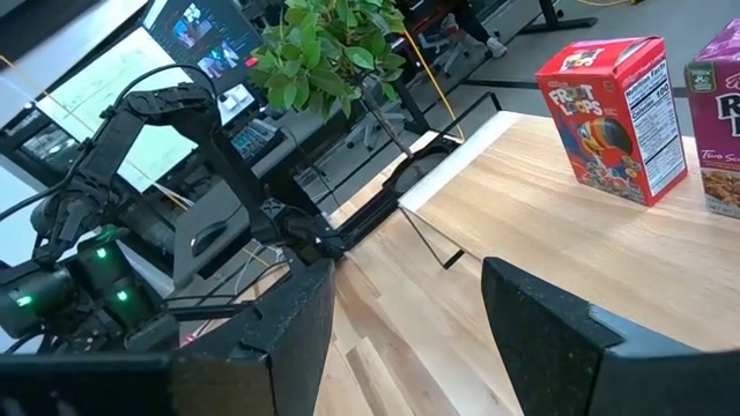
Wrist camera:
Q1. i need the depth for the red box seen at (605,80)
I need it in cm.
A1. ~24.5 cm

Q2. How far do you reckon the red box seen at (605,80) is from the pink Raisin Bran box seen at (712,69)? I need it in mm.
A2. ~56 mm

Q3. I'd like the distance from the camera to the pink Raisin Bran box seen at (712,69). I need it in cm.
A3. ~19.8 cm

